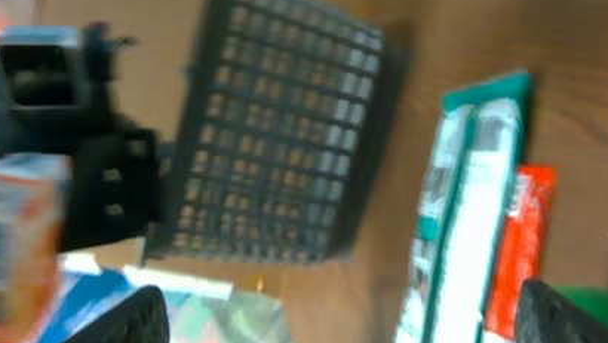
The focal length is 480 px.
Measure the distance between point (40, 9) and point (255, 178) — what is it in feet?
2.04

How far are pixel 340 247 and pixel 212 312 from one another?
533 millimetres

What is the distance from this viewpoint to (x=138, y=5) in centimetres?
94.6

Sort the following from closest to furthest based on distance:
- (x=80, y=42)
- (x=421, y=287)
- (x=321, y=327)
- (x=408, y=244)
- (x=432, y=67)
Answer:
(x=80, y=42)
(x=421, y=287)
(x=408, y=244)
(x=432, y=67)
(x=321, y=327)

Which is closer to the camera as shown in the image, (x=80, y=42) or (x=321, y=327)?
(x=80, y=42)

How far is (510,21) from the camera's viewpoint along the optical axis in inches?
16.54

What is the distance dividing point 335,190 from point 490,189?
1.002 ft

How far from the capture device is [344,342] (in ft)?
2.10

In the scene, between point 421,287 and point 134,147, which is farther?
point 421,287

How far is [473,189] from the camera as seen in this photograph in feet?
1.28

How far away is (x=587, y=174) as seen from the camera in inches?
11.61

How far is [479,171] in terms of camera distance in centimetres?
38.9

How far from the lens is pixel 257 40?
59.0 cm

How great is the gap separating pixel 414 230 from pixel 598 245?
0.25 metres

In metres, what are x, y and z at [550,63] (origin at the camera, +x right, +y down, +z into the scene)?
(0.190, -0.083, 0.354)

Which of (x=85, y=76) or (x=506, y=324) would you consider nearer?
(x=85, y=76)

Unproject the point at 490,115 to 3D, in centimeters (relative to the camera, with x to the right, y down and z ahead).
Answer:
(15.7, -4.7, 39.3)

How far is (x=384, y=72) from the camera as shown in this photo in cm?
64.3

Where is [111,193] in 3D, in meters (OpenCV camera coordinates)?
(-0.114, 0.013, 0.294)

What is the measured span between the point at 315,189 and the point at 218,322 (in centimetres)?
59.5

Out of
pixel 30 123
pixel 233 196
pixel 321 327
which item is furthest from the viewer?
pixel 321 327

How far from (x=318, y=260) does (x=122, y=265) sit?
55.3 cm

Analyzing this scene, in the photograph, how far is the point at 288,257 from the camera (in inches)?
26.33
